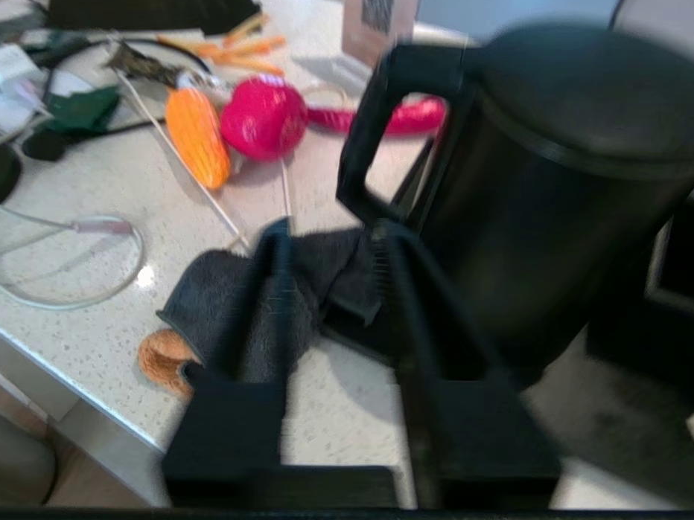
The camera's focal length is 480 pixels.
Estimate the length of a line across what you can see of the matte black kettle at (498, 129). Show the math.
Actual size ≈ 16.9 cm
Edges: (396, 47), (644, 247)
Size in the image = √((644 - 396)² + (247 - 47)²) = 319 px
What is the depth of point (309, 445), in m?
0.312
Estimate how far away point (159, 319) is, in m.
0.367
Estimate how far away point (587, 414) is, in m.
0.321
